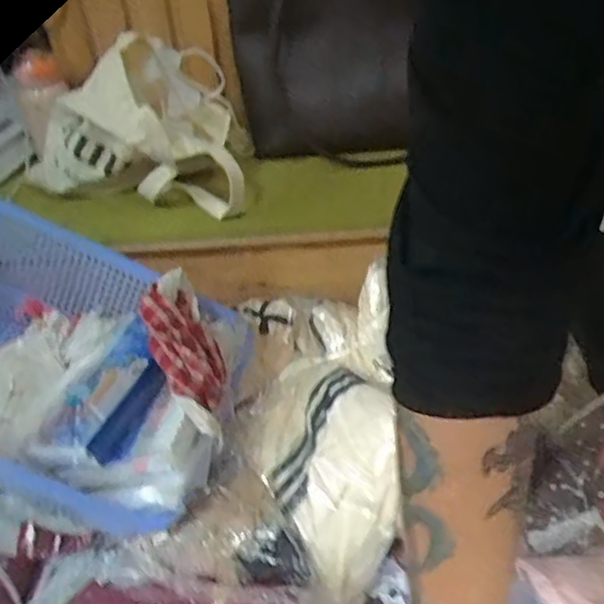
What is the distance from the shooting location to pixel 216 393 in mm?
626

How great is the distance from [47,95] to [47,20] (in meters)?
0.09

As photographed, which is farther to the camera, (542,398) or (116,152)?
(116,152)

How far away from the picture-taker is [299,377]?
74.0 cm

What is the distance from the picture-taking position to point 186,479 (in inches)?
22.70

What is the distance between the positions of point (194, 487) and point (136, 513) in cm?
6.0

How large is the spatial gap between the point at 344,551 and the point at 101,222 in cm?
45.3

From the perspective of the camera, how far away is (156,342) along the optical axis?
0.61 m

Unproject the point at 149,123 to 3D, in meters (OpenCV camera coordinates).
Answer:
(-0.164, -0.193, 0.672)

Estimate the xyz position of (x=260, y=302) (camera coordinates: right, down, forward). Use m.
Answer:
(-0.053, 0.001, 0.814)

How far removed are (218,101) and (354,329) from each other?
328 millimetres

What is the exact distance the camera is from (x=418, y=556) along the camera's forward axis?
0.37m

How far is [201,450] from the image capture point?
0.60 metres

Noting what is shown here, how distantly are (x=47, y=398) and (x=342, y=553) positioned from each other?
351mm

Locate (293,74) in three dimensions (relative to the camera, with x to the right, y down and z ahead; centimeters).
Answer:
(-1.1, -27.9, 76.7)

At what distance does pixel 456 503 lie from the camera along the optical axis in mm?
344

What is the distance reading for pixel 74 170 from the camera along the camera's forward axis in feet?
2.40

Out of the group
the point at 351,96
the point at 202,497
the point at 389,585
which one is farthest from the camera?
the point at 351,96

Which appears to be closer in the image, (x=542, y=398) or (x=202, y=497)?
(x=542, y=398)

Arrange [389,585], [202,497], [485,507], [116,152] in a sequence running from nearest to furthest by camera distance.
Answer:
[485,507] → [202,497] → [389,585] → [116,152]

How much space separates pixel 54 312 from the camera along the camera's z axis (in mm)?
724

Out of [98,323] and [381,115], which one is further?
[381,115]

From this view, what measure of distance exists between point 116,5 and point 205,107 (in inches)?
7.26
